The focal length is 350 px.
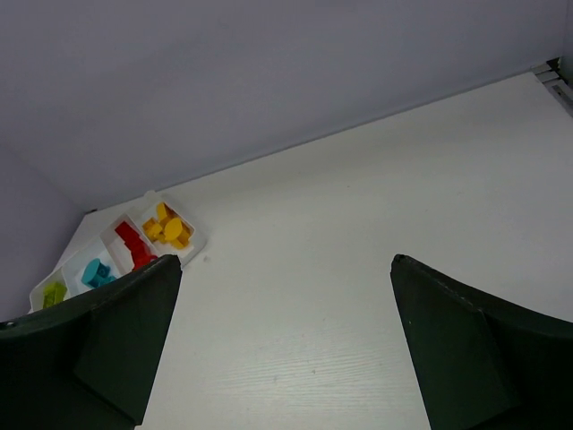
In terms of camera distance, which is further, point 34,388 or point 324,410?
point 324,410

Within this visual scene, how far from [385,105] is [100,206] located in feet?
2.668

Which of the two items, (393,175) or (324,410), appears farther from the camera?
(393,175)

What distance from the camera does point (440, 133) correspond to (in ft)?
1.960

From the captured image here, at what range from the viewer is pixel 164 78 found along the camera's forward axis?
0.697 meters

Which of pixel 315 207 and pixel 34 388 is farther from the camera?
pixel 315 207

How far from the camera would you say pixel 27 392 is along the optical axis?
0.064 meters

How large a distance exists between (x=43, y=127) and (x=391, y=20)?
30.78 inches

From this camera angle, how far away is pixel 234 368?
47.9 cm

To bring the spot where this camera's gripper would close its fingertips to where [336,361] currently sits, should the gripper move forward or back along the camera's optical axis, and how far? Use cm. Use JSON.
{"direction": "forward", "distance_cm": 27.7}

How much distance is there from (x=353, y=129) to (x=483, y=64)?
25.5cm

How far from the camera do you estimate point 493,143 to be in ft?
1.753

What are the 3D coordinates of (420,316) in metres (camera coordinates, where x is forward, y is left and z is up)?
(0.117, -0.045, -0.034)

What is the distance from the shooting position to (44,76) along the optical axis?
2.339 ft

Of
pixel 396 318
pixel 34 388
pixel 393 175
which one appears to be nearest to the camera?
pixel 34 388

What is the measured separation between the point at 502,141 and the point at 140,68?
2.152 ft

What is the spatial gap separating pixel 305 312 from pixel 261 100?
1.441ft

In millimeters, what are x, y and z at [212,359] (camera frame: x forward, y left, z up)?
(501, 101, -209)

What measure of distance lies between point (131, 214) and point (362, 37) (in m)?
0.623

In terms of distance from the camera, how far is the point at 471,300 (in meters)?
0.092

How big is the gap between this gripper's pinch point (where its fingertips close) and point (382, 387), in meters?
0.311

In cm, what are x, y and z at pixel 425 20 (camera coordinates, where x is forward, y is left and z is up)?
(58.4, -23.8, 32.3)

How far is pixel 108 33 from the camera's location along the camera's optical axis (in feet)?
2.093

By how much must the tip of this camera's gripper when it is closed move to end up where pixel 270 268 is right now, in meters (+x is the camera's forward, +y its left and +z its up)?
(0.417, 0.020, -0.067)

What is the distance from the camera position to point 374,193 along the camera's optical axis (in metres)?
0.573

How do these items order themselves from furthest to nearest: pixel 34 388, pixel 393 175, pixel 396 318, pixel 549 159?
pixel 393 175
pixel 549 159
pixel 396 318
pixel 34 388

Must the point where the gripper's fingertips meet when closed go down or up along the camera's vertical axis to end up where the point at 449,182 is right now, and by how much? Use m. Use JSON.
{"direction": "up", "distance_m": 0.067}
